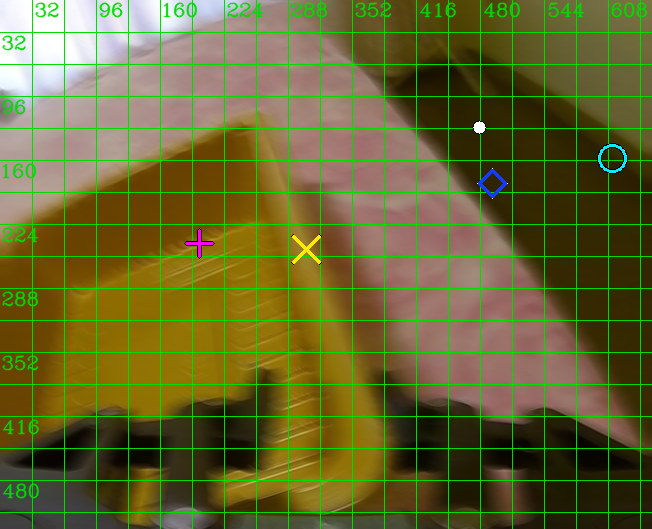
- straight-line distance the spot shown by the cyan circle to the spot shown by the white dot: 47.6 cm
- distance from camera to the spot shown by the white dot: 153.8 cm
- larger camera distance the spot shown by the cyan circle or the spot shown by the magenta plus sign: the spot shown by the cyan circle
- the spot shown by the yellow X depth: 16.0 cm
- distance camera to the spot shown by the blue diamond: 130.4 cm
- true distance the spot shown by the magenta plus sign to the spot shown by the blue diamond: 115.2 cm
